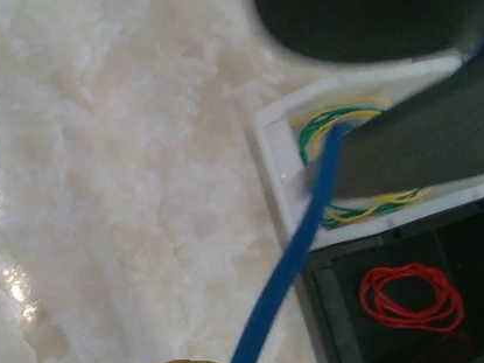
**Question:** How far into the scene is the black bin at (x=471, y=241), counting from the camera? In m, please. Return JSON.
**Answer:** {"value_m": 0.41}

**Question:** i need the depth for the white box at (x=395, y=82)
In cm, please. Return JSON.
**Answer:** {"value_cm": 38}

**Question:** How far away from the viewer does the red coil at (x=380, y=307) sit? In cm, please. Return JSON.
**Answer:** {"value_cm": 39}

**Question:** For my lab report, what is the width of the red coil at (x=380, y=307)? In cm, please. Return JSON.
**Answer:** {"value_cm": 6}

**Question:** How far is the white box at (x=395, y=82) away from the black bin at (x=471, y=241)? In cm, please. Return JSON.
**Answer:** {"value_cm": 16}

